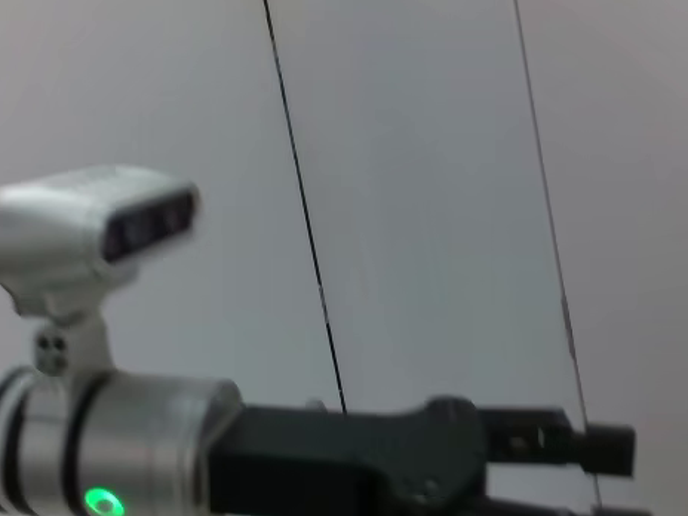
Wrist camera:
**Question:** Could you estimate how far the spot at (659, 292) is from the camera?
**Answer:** 58.9 cm

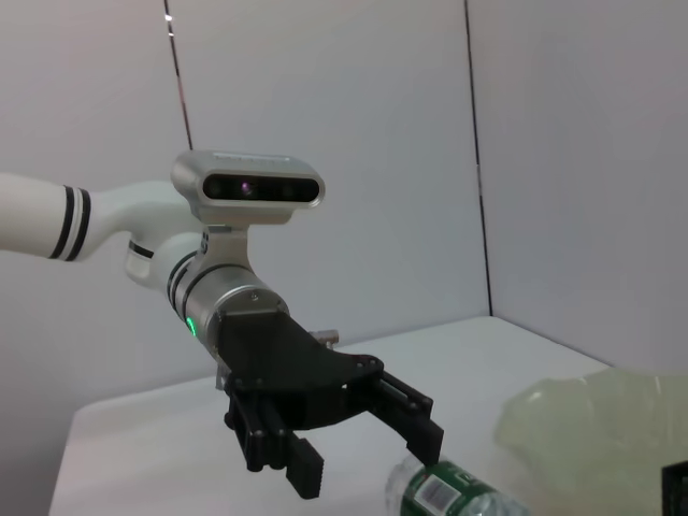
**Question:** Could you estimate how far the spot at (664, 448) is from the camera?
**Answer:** 54.8 cm

